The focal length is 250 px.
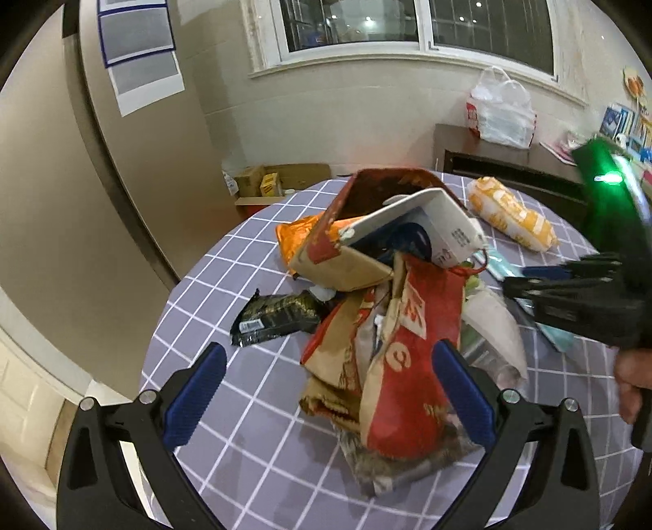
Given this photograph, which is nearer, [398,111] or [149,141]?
[149,141]

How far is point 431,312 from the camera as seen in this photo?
0.134 m

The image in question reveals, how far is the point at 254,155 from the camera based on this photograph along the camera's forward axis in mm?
1254

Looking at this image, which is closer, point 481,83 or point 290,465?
point 290,465

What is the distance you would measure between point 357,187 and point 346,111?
42.14 inches

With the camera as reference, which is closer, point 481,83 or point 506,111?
point 506,111

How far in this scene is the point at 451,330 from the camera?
133 mm

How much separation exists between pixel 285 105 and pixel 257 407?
1.241 metres

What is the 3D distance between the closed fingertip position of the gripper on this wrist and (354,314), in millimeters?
25

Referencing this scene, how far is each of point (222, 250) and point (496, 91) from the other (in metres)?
0.920

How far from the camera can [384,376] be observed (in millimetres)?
106

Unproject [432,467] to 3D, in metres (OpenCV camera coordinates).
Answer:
(0.055, 0.104, 0.095)

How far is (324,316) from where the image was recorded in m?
0.182

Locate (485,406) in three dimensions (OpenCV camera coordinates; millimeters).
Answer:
(49, 42, 59)

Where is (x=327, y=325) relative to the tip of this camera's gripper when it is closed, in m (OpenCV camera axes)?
(0.000, -0.002, 0.021)

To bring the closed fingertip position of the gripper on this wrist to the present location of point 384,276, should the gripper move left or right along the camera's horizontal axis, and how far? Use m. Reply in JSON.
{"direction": "right", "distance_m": 0.031}

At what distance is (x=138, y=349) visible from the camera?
0.607 m

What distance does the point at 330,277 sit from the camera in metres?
0.150

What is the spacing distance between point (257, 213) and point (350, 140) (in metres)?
0.933

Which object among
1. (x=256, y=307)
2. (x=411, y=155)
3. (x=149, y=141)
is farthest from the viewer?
(x=411, y=155)

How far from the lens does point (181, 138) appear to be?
669mm

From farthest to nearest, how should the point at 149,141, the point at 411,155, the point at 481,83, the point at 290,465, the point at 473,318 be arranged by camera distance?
the point at 411,155 → the point at 481,83 → the point at 149,141 → the point at 473,318 → the point at 290,465

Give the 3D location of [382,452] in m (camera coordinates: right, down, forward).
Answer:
(0.024, 0.078, 0.086)

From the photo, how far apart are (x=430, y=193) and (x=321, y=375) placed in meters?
0.107

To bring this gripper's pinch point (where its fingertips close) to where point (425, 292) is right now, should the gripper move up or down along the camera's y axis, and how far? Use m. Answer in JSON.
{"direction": "up", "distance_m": 0.023}

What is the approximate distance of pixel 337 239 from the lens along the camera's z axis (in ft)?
0.400

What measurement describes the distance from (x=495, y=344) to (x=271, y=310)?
15.8cm
